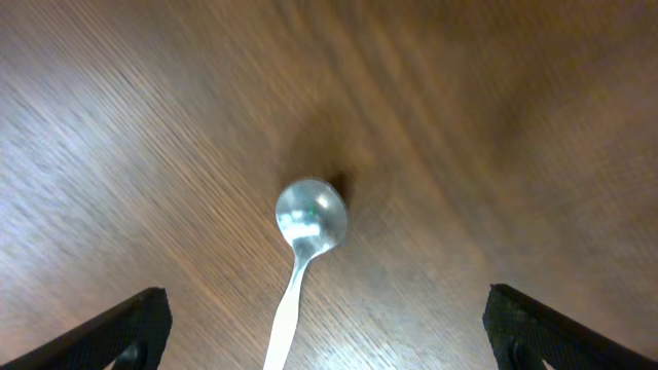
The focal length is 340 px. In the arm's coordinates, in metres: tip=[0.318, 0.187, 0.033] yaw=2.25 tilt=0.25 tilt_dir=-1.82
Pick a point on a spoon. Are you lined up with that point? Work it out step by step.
Spoon: pixel (312, 210)
Going straight down, the gripper lands at: (343, 242)
Gap right in the image ≈ -0.009 m
Gap up in the image ≈ 0.020 m
Image right, in the arm's axes = (cos(yaw), sin(yaw)) = (cos(2.25), sin(2.25)) = (-0.628, 0.778)
Image up, in the arm's axes = (-sin(yaw), cos(yaw)) = (-0.778, -0.628)
Move = gap right × image right + gap up × image up = -0.009 × (-0.628, 0.778) + 0.020 × (-0.778, -0.628) = (-0.010, -0.020) m
New position = tip + move = (0.318, 0.187) + (-0.010, -0.020) = (0.308, 0.167) m
Length of the move = √((-0.010)² + (-0.020)²) = 0.022 m
Lined up (within 0.02 m)? 0.022 ≥ 0.02, so no
